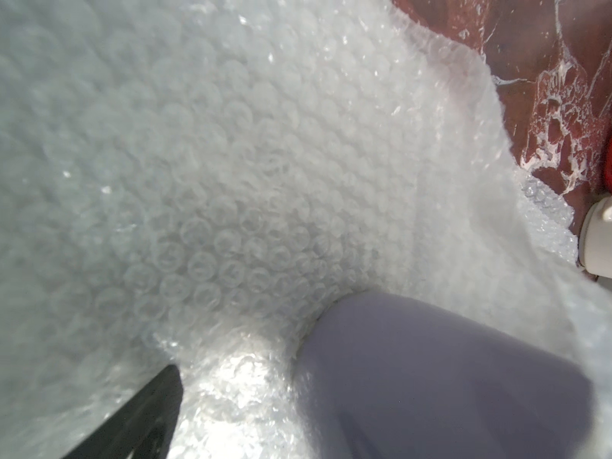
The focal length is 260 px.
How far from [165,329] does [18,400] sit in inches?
1.48

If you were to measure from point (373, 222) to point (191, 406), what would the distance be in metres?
0.103

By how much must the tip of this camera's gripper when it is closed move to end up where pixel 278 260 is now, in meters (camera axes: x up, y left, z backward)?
(0.038, 0.010, -0.006)

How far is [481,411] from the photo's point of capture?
0.063 m

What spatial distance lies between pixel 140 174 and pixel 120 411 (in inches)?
2.46

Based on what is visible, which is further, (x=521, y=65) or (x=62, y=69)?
(x=521, y=65)

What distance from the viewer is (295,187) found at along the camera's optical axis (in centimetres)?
10.1

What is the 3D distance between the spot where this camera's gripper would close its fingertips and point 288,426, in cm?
4.1

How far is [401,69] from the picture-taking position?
4.68 inches

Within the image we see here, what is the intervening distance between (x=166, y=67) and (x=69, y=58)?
2.2 centimetres

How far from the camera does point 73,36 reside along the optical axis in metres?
0.063

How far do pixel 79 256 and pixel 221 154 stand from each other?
0.049m

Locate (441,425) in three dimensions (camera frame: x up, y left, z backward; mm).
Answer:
(-46, -34, -64)

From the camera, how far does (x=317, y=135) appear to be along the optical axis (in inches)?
4.02

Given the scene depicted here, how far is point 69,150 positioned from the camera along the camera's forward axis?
0.067 metres

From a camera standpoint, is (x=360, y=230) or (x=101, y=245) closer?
(x=101, y=245)

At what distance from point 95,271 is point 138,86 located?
0.168ft

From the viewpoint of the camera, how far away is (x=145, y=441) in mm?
78

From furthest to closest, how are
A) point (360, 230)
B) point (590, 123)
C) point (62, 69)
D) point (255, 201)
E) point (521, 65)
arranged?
point (590, 123) → point (521, 65) → point (360, 230) → point (255, 201) → point (62, 69)

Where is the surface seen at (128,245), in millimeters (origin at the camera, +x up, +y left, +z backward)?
(-4, 53, -76)

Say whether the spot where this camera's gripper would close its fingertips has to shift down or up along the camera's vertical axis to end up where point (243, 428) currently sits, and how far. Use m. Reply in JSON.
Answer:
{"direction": "down", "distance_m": 0.028}

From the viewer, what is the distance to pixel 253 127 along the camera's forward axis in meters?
0.089

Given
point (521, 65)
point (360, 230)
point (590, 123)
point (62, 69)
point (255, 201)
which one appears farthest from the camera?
point (590, 123)

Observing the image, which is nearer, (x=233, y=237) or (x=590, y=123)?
(x=233, y=237)

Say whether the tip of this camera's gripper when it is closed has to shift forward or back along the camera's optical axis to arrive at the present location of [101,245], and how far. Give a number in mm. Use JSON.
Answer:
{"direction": "back", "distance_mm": 22}

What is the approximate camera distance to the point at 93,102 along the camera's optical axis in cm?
6.7

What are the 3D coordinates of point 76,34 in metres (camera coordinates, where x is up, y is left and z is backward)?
(0.046, 0.057, -0.063)
